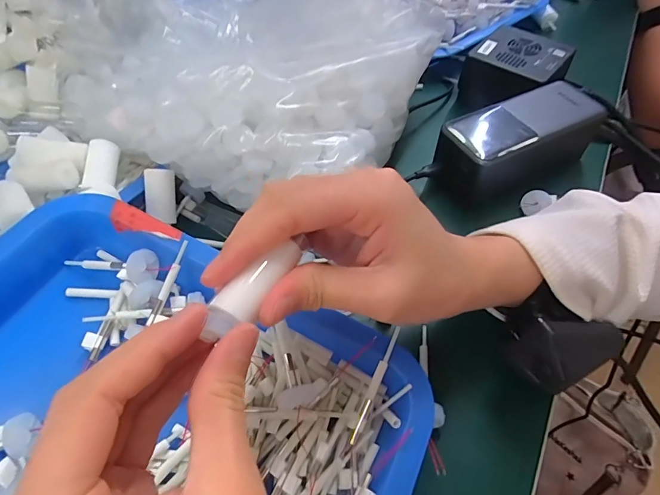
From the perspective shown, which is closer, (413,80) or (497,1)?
(413,80)

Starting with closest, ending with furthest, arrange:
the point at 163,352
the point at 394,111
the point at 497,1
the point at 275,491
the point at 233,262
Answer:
the point at 163,352, the point at 233,262, the point at 275,491, the point at 394,111, the point at 497,1

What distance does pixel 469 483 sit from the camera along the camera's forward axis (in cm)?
22.1

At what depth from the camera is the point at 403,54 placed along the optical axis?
0.315 meters

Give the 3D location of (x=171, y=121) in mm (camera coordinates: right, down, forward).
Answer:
(-110, -87, 283)

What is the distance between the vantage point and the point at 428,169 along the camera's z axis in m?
0.326

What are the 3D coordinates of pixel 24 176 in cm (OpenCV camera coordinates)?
(-20.7, -4.8, 27.5)

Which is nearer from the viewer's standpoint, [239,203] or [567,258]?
[567,258]

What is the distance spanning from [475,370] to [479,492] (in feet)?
0.210

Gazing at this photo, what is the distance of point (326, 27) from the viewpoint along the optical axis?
0.303m

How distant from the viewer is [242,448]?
4.95 inches

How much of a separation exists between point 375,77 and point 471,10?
0.810 feet

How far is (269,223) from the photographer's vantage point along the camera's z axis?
0.157 m

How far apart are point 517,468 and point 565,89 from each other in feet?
0.949

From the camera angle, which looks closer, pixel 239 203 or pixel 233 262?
pixel 233 262

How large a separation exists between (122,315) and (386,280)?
0.163 meters

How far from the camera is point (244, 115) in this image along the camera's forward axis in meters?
0.274

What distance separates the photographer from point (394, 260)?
17.0 cm

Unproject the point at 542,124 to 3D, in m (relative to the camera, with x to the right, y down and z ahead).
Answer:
(0.161, -0.093, 0.310)

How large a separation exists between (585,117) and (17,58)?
47.9 centimetres

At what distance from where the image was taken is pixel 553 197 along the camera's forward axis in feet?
1.051

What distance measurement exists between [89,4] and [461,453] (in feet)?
1.365

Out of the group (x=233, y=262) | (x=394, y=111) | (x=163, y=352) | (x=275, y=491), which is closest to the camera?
(x=163, y=352)
